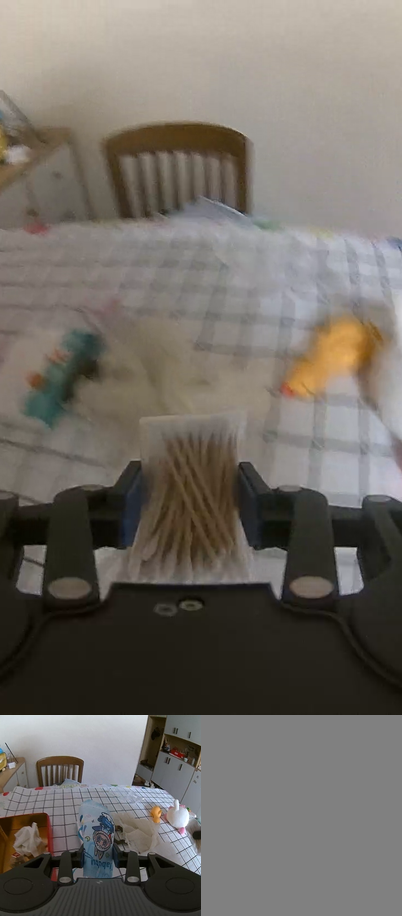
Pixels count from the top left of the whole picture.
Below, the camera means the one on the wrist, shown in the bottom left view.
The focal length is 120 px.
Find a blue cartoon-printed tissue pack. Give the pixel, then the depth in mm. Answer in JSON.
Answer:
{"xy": [96, 837], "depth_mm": 130}

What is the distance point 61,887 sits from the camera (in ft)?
0.17

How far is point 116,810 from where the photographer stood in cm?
44.2

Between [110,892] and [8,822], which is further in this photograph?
[8,822]

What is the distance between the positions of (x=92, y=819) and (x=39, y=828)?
9.61 inches

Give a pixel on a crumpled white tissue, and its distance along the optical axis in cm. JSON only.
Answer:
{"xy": [28, 838], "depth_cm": 22.9}

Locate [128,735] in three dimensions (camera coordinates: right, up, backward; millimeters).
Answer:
(306, 888, -1041)

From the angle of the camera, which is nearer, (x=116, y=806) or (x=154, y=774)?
(x=116, y=806)

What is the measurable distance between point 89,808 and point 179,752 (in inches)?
102.26

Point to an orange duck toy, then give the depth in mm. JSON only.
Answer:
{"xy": [156, 813], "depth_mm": 428}

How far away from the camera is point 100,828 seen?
137 millimetres

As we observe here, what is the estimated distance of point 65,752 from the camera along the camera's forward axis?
3.192ft

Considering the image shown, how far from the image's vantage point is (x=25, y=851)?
0.22 meters

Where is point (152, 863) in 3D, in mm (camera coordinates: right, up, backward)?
(38, -35, -73)

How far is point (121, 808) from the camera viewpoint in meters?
0.46

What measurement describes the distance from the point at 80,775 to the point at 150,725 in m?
2.78

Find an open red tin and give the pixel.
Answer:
(50,829)

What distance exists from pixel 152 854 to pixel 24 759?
1199 millimetres

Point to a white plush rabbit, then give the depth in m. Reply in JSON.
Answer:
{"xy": [178, 817], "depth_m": 0.375}

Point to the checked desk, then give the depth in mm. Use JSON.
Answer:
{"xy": [63, 801], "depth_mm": 436}

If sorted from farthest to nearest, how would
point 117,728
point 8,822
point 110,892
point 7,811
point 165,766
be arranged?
point 165,766 > point 117,728 > point 7,811 > point 8,822 > point 110,892

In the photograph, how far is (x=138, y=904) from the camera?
3.9cm

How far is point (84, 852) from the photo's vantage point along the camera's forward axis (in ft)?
0.39
